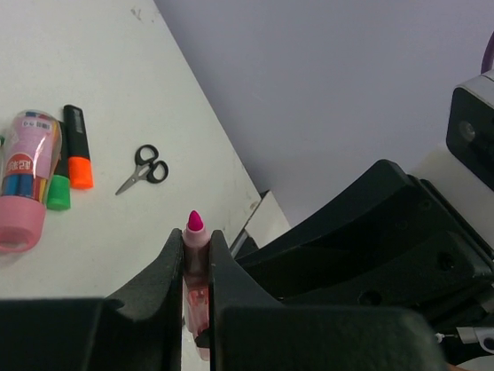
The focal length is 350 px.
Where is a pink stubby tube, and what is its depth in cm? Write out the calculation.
Pixel: (31, 149)
Edges: (9, 252), (39, 112)
Span in the image = √((39 - 9)² + (252 - 112)²) = 143 px
True span ≈ 13.4 cm
Depth = focal length · true span / span in the image = 350 · 13.4 / 143 = 32.8 cm
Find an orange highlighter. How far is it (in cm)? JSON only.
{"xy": [79, 153], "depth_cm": 38.8}
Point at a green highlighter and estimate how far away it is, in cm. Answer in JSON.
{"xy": [59, 189], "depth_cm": 35.1}
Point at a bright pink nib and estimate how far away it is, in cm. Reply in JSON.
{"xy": [195, 224], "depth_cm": 12.9}
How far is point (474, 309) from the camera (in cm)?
14.6
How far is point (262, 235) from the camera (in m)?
0.706
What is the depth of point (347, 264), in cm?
18.9
